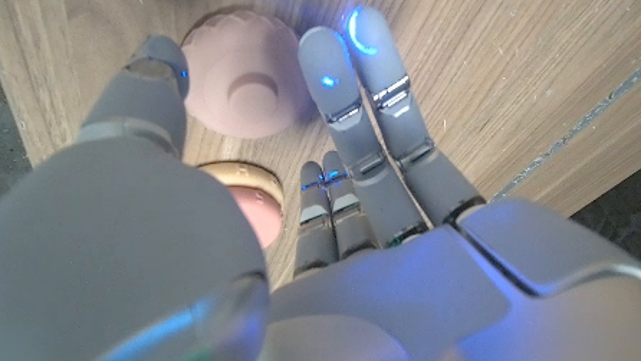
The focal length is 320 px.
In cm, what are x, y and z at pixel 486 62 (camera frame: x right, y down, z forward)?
(12.4, -8.1, 22.7)

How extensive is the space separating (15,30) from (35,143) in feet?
0.23

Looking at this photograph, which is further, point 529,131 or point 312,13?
point 529,131

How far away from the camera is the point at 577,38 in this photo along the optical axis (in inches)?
8.93

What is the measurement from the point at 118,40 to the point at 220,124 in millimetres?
59

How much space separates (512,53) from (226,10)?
0.654 ft

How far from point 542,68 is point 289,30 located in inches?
8.23

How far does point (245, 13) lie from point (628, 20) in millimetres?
284

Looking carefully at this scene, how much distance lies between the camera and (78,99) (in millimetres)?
188

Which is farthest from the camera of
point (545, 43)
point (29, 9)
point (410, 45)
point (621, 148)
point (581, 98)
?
point (621, 148)

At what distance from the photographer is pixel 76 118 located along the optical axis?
0.643 ft

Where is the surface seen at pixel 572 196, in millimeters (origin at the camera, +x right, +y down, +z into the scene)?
(397, 23, 469)

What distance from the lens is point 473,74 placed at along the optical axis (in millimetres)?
232

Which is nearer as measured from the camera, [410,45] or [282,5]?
[282,5]

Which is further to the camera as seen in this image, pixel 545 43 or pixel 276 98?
pixel 545 43

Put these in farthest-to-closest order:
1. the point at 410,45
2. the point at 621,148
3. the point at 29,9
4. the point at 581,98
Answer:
the point at 621,148 > the point at 581,98 > the point at 410,45 > the point at 29,9

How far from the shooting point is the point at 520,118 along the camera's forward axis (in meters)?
0.29

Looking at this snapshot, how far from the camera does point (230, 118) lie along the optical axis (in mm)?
190

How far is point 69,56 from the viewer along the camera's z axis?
169 mm

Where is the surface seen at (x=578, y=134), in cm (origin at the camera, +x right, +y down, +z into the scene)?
(29.1, -4.8, 33.5)

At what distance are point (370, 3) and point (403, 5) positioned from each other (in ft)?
0.07

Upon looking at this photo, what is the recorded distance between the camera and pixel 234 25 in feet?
0.53

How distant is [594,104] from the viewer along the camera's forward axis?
29.7 centimetres
